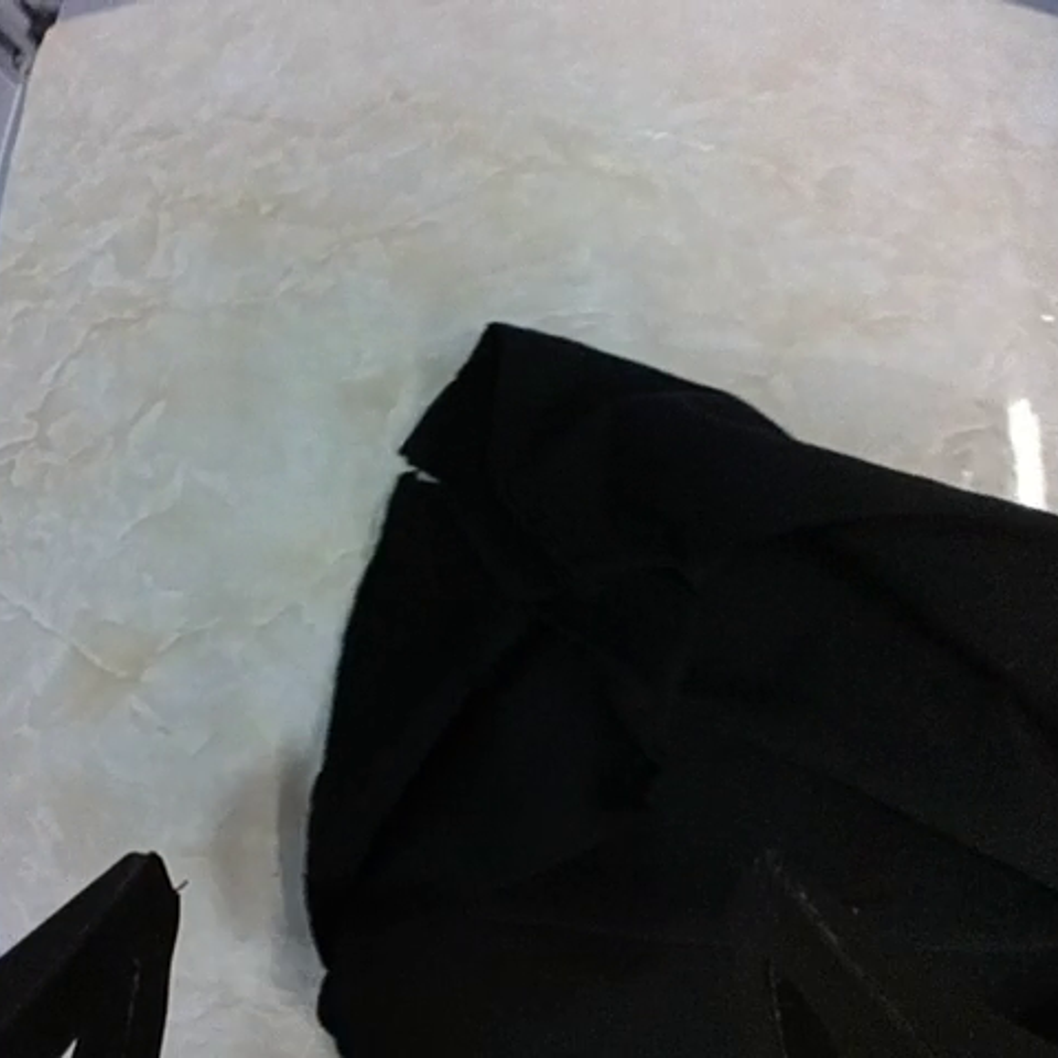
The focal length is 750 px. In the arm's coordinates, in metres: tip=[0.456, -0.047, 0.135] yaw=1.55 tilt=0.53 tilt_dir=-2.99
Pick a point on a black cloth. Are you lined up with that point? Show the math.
Black cloth: at (748, 739)
Where the gripper would land: (495, 732)
Error right in the image ≈ 0.076 m
Error up in the image ≈ -0.004 m
Image right, in the arm's axes = (cos(yaw), sin(yaw)) = (cos(1.55), sin(1.55)) = (0.021, 1.000)
Image up, in the arm's axes = (-sin(yaw), cos(yaw)) = (-1.000, 0.021)
Move = error right * image right + error up * image up = 0.076 * (0.021, 1.000) + (-0.004) * (-1.000, 0.021) = (0.006, 0.076) m
Target = tip + move = (0.456, -0.047) + (0.006, 0.076) = (0.462, 0.029) m
Length of the move = sqrt(0.006^2 + 0.076^2) = 0.076 m
Lined up (within 0.02 m)? 0.076 >= 0.02, so no
